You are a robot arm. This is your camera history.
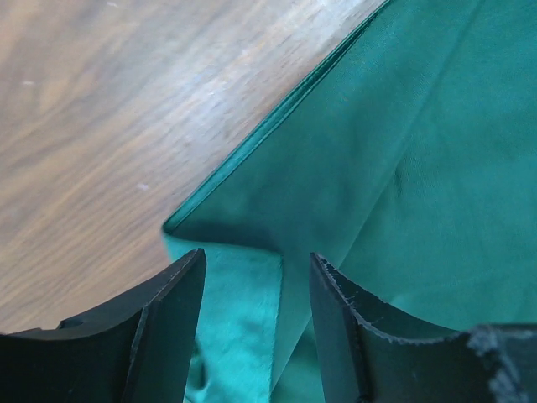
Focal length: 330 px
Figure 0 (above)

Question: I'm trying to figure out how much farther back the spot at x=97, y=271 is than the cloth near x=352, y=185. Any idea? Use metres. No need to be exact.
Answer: about 0.05 metres

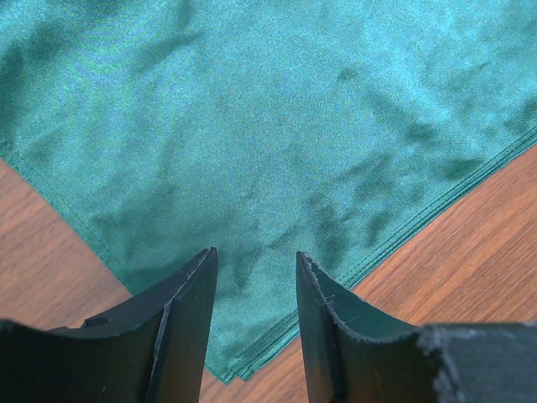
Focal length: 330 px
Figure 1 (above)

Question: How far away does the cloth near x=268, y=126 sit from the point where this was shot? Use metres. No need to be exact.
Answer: about 0.19 metres

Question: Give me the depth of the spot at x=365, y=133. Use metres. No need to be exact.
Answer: about 0.20 metres

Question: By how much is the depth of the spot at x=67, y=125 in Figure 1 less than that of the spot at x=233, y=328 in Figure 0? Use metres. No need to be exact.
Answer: 0.03 metres

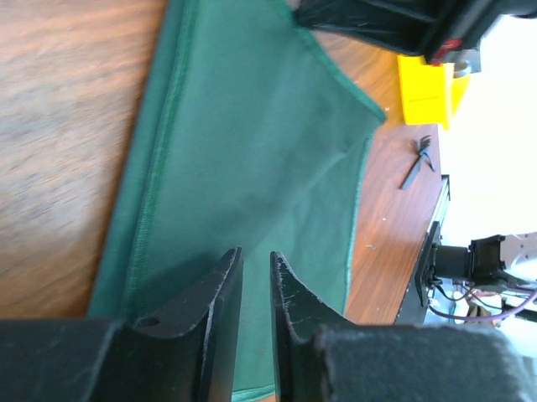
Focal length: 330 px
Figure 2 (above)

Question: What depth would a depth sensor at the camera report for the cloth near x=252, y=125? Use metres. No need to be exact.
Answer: about 0.19 metres

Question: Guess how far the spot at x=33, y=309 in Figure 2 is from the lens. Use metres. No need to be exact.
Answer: about 0.11 metres

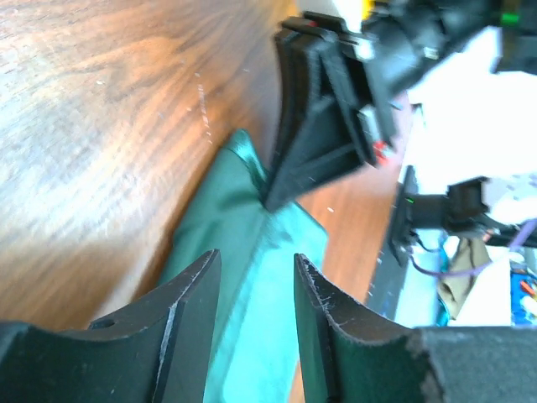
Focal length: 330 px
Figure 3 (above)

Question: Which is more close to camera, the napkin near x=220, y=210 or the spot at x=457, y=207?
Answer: the napkin near x=220, y=210

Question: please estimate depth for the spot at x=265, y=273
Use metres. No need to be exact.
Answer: about 0.25 metres

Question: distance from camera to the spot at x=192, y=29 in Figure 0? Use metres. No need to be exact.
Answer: about 0.15 metres

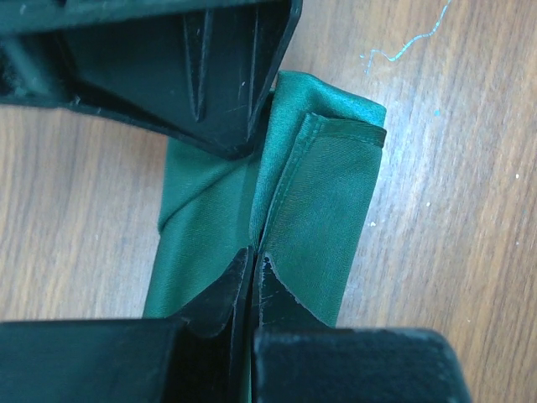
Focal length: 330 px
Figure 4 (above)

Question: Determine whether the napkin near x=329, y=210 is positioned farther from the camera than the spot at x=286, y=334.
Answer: yes

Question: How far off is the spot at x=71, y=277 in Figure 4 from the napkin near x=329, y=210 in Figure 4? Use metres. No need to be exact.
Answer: about 0.14 metres

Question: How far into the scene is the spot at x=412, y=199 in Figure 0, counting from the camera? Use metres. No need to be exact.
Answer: about 0.17 metres

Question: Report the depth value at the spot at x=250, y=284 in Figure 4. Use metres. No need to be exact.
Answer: about 0.10 metres

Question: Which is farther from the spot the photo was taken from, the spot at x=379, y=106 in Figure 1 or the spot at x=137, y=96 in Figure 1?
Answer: the spot at x=379, y=106 in Figure 1

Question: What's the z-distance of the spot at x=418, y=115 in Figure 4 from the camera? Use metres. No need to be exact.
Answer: about 0.17 metres

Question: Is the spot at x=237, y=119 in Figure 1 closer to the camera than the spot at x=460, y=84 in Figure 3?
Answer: yes

